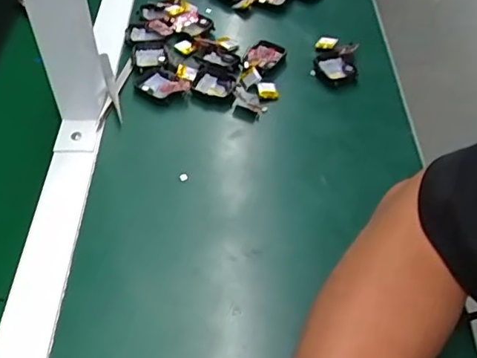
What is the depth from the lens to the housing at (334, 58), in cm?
58.2
